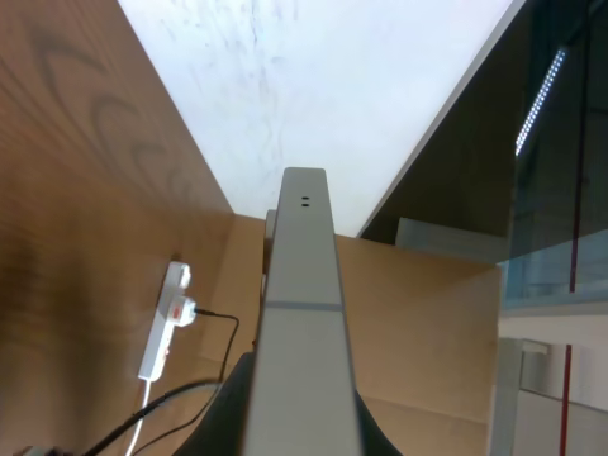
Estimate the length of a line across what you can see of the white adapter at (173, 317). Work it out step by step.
True span ≈ 20.9 cm
Edges: (156, 381), (188, 265)
Span in the image = √((188 − 156)² + (381 − 265)²) = 120 px
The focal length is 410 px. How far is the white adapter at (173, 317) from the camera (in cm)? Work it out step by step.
Distance from the camera = focal length × true span / span in the image = 410 × 20.9 / 120 = 71.4 cm
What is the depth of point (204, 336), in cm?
112.5
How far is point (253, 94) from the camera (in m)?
0.530
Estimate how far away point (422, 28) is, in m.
0.361
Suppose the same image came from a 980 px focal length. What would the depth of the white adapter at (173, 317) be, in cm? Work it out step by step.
Distance from the camera = focal length × true span / span in the image = 980 × 20.9 / 120 = 170.7 cm
